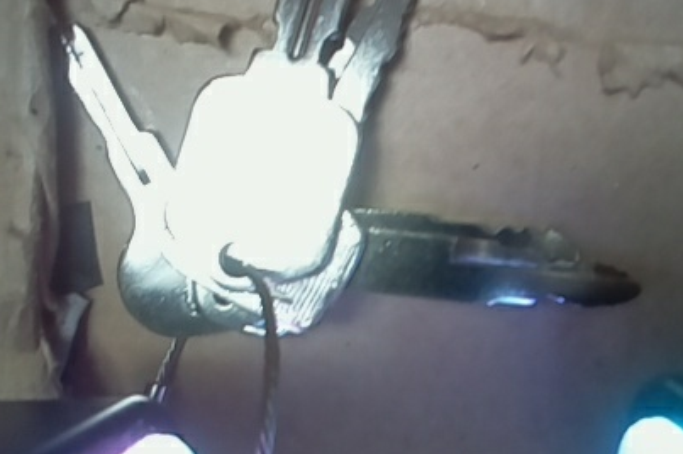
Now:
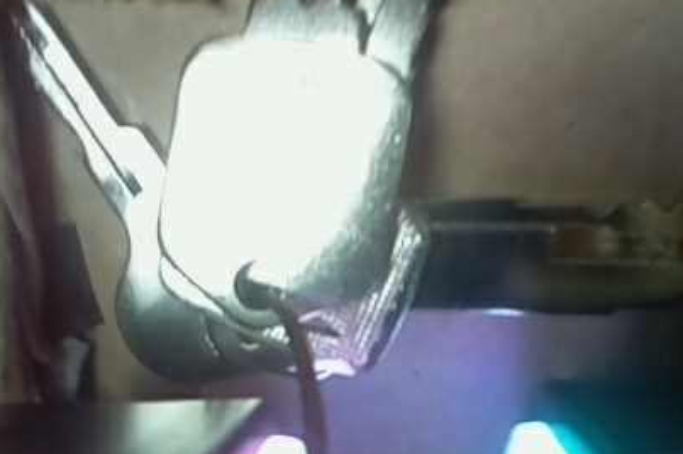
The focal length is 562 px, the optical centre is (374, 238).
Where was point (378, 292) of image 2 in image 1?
[323, 273]
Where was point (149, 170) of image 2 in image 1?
[159, 167]
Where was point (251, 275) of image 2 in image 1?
[230, 253]
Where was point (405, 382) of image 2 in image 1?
[339, 349]
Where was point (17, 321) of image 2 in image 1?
[37, 273]
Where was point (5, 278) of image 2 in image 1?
[34, 239]
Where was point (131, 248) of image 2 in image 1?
[135, 226]
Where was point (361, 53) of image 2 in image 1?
[329, 98]
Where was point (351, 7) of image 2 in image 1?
[325, 65]
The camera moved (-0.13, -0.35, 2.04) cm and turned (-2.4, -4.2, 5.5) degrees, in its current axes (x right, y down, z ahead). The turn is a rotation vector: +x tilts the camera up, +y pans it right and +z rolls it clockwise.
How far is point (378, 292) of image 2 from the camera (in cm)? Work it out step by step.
In image 1: (323, 273)
Lens distortion: small
Without the rotation = (323, 273) rotated by (2.4, 4.2, -5.5) degrees = (367, 252)
Disparity in y = 252 - 292 = -40 px
Pixels from centre = 252 - 238 = 14 px
Depth = (focal length · move down - pixels from centre · move ahead) / disparity = (562 · (-0.35) - 14 · 2.04) / (-40) = (-196.7 - 28.56) / (-40) = -225.26 / (-40) = 5.6 cm
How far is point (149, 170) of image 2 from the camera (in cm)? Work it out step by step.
In image 1: (159, 167)
Lens distortion: small
Without the rotation = (159, 167) rotated by (2.4, 4.2, -5.5) degrees = (197, 164)
Disparity in x = 197 - 149 = 48 px
Pixels from centre = 197 - 374 = -177 px
Depth = (focal length · move right - pixels from centre · move ahead) / disparity = (562 · (-0.13) - (-177) · 2.04) / 48 = (-73.06 - (-361.08)) / 48 = 288.02 / 48 = 6.0 cm
